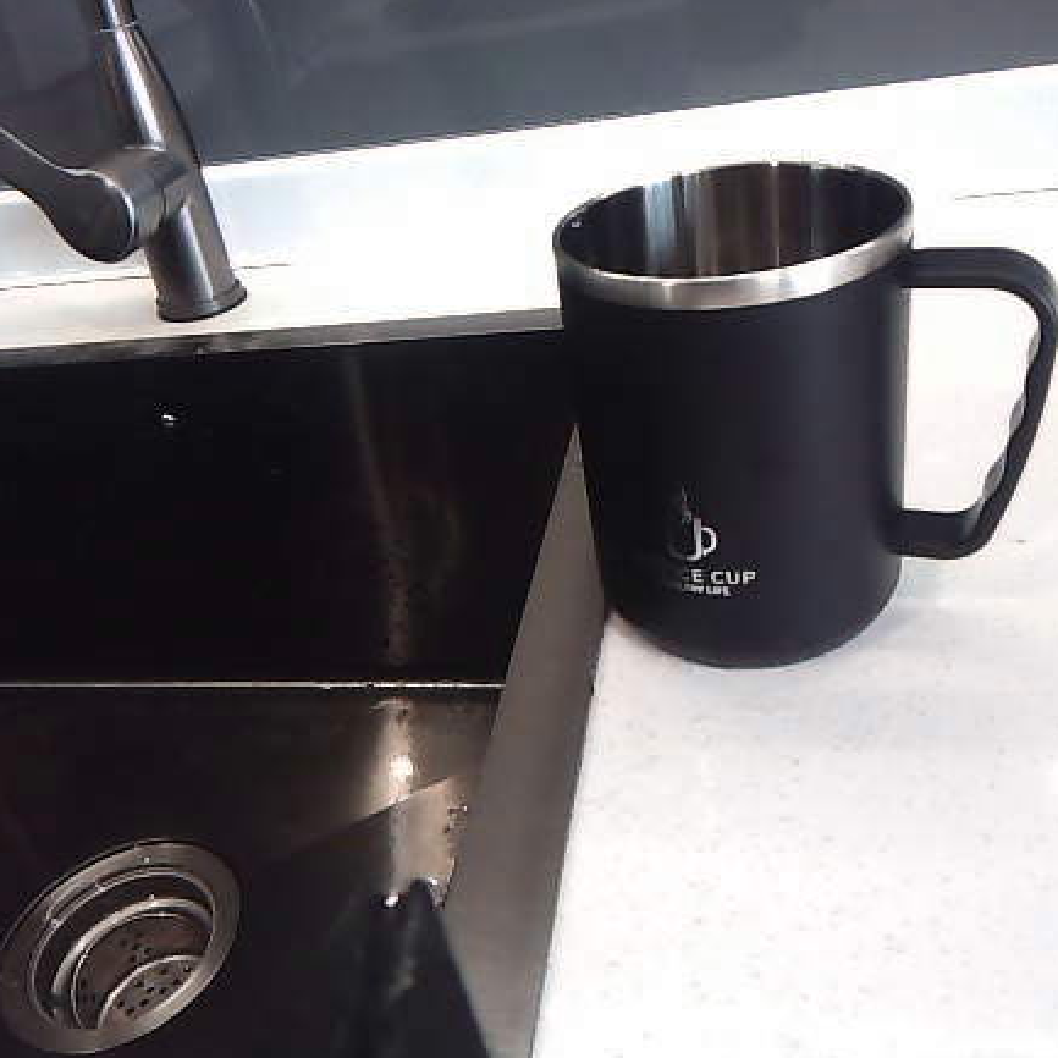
The real width of the mug is roughly 4.4 inches.
Looking at the mug and the steel drain strainer, the camera sits closer to the mug.
The distance of the steel drain strainer at (116, 941) from the mug at (741, 428) is about 13.7 inches.
